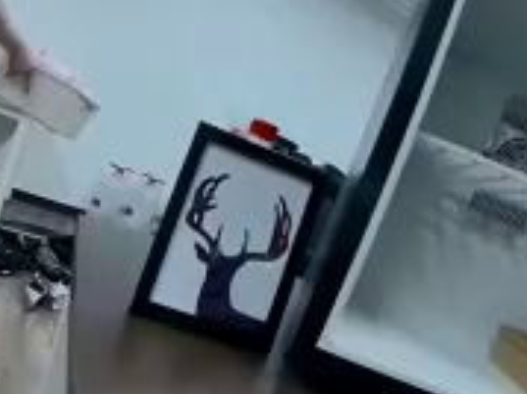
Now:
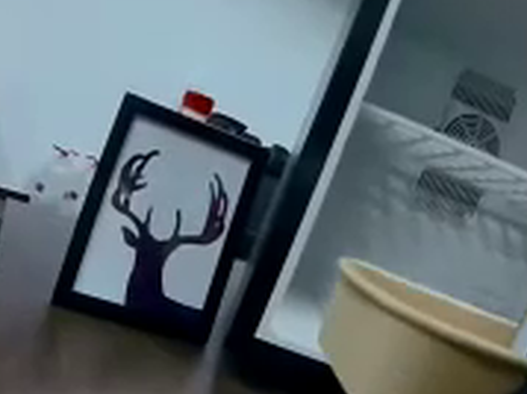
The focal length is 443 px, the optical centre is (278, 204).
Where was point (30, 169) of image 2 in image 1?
[88, 184]
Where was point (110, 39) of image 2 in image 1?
[169, 58]
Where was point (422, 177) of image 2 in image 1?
[473, 200]
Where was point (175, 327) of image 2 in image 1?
[241, 338]
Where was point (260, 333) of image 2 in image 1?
[321, 345]
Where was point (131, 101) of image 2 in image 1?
[204, 129]
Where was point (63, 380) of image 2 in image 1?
[140, 384]
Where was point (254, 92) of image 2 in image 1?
[305, 111]
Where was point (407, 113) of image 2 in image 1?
[458, 139]
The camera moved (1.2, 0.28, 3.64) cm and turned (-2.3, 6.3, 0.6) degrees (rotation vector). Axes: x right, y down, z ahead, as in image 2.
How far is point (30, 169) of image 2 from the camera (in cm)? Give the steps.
In image 1: (88, 184)
Lens distortion: too large to triangulate
Estimated depth ≈ 285.8 cm
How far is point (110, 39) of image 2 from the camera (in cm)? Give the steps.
In image 1: (169, 58)
Lens distortion: too large to triangulate
Estimated depth ≈ 294.7 cm
